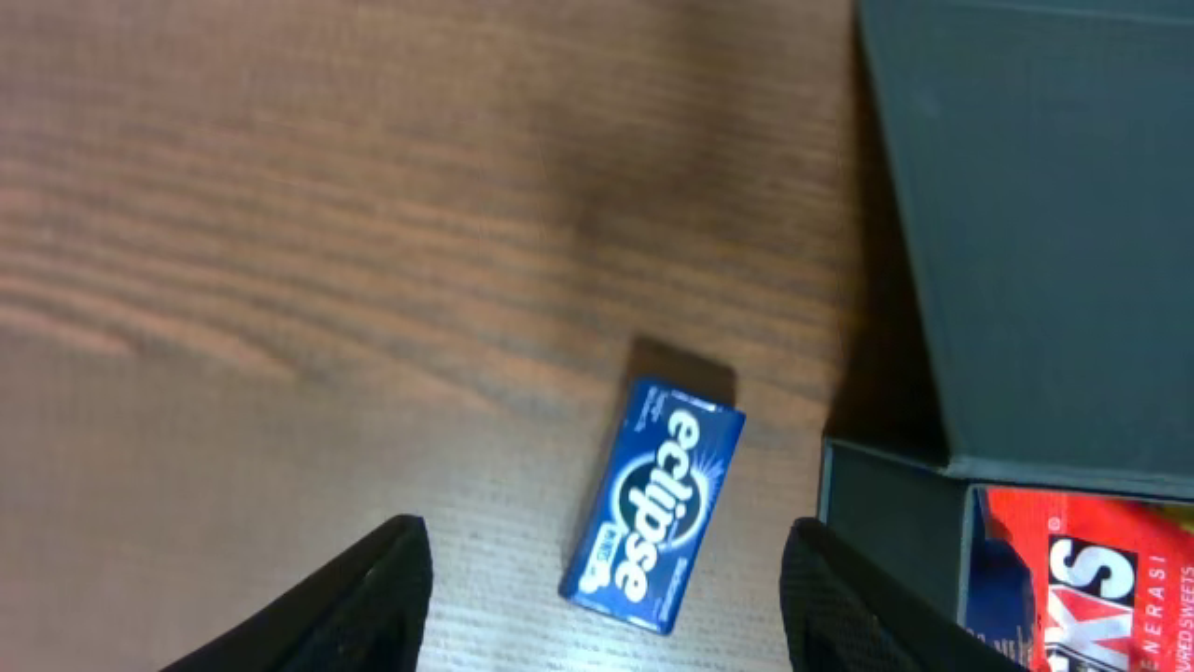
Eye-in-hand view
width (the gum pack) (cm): 4
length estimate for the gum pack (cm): 8
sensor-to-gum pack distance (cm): 20
